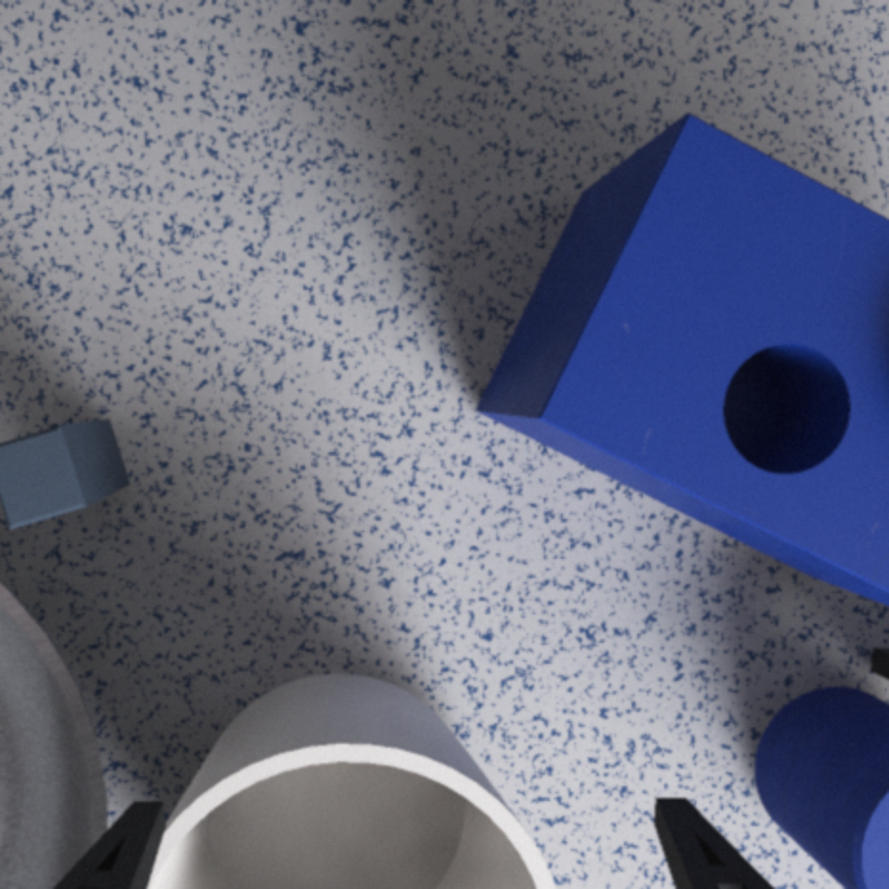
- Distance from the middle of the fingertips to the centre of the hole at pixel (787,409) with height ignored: 9.2 centimetres
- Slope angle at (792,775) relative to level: 90 deg
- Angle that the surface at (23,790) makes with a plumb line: 57 deg
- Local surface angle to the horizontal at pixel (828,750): 90 deg
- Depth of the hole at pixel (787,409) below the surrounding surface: 3.1 centimetres
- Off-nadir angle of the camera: 7 deg
